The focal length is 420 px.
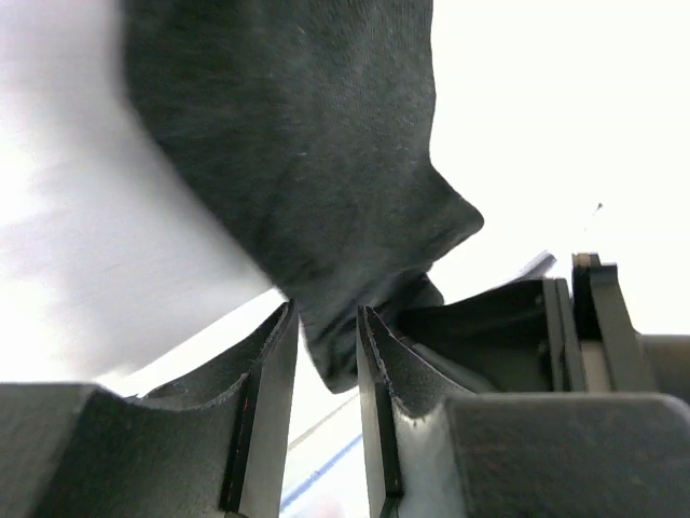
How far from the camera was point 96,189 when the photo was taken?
0.097 meters

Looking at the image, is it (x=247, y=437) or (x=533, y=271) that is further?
(x=533, y=271)

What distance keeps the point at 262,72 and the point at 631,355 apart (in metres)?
0.137

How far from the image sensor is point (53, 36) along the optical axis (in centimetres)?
7.7

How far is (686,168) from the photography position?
56.1cm

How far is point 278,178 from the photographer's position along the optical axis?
0.135 m

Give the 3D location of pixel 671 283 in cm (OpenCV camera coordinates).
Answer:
(48.9, 3.2, 62.2)

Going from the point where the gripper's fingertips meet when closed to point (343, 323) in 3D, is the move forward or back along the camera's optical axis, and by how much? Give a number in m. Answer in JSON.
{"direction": "forward", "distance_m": 0.064}

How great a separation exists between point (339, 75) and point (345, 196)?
4.7 cm

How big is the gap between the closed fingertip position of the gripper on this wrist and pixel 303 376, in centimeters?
8.5

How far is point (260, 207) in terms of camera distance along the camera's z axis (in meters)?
0.137

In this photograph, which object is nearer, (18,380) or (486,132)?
(18,380)

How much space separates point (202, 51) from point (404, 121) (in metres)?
0.088

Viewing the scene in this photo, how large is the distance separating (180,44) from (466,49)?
12.4 centimetres

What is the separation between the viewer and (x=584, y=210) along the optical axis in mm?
555

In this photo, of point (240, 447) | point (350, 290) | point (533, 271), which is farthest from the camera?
point (533, 271)

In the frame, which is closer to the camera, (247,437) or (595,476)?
(595,476)

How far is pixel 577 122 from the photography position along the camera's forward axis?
331mm

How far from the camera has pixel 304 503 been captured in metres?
0.326

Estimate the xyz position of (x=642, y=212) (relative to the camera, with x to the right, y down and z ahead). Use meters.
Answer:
(0.440, -0.073, 0.615)

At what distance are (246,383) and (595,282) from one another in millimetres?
140

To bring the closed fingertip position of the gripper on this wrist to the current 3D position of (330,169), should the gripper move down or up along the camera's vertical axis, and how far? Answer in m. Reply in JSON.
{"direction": "up", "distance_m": 0.050}

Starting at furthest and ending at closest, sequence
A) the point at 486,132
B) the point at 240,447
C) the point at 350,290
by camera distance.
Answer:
the point at 486,132, the point at 350,290, the point at 240,447

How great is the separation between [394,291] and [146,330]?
13.9 cm

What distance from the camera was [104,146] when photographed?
0.093 meters

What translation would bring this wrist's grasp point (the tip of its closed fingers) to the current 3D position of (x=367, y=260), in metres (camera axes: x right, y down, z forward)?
(0.017, -0.018, 0.049)

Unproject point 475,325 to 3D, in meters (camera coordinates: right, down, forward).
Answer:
(0.061, 0.029, 0.195)
